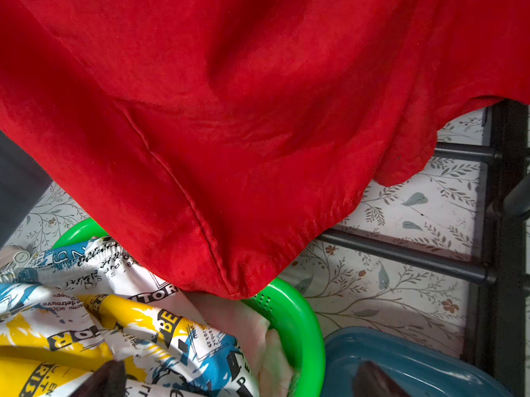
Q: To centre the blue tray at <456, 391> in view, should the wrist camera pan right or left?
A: right
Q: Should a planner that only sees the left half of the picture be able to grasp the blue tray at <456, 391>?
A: no
